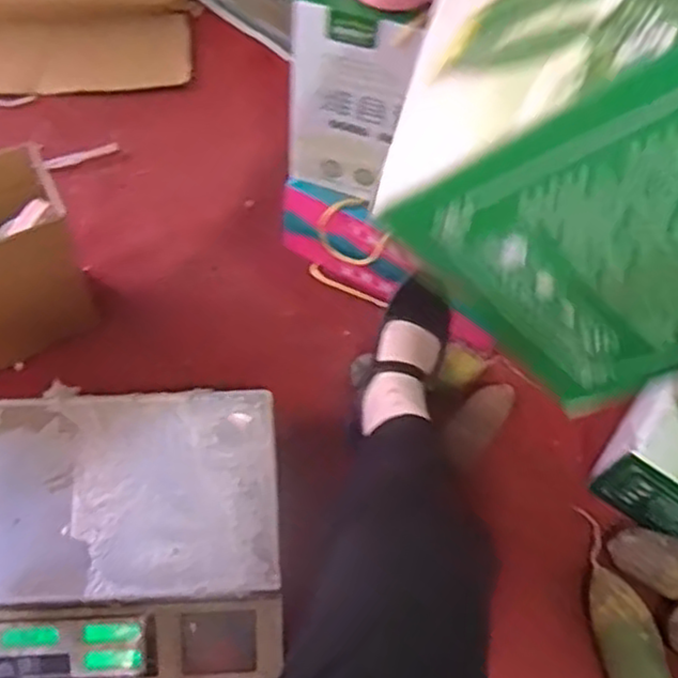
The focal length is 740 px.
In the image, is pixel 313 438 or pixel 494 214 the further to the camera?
pixel 313 438

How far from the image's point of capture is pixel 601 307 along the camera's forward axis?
29.0 cm

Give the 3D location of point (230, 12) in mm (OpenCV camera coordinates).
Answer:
(-202, -603, 1366)

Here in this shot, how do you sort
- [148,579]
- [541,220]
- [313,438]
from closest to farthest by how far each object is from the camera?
[541,220]
[148,579]
[313,438]

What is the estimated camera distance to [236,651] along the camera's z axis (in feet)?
2.567

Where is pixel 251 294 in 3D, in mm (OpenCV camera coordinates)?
(-133, -67, 1125)

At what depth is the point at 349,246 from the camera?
0.998 metres

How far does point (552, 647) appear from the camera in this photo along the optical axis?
84.4 centimetres

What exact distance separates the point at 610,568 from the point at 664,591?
6.2 cm

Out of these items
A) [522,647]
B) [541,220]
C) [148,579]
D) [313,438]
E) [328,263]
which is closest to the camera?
[541,220]

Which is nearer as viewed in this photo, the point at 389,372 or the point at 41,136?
the point at 389,372

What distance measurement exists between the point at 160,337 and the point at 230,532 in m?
0.346

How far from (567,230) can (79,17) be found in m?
1.284

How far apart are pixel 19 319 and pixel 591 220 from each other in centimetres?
84.2

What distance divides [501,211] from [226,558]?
60.3 cm

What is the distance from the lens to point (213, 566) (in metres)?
0.772

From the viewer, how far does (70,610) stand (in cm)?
74.9

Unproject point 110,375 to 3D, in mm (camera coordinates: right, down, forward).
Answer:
(-313, 51, 1001)

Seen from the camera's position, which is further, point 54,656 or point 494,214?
point 54,656

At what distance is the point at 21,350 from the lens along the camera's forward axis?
0.974m

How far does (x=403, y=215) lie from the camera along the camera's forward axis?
28.3 centimetres

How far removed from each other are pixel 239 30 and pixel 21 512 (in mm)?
962

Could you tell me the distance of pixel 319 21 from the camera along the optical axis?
794 millimetres
